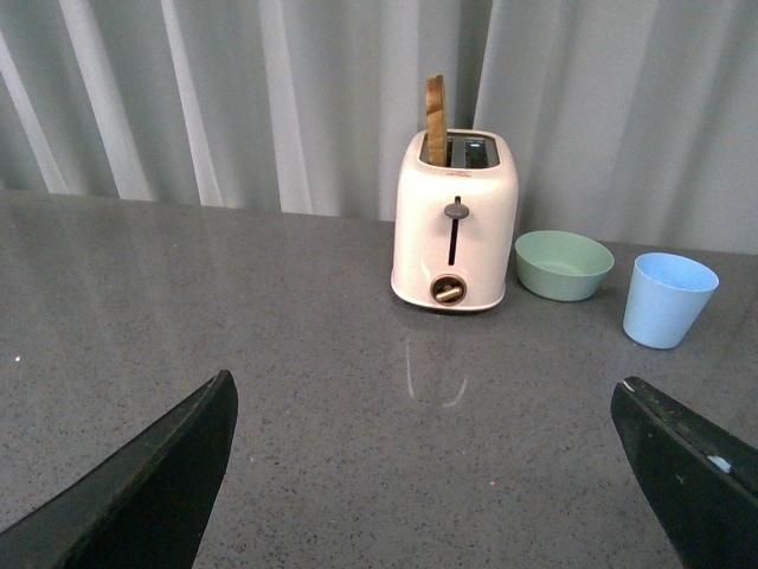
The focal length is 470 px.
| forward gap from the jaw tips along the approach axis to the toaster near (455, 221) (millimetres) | 365 |
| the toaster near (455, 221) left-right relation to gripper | right |
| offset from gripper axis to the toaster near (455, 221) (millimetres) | right: 68, down: 106 |
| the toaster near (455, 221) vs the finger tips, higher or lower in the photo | higher |
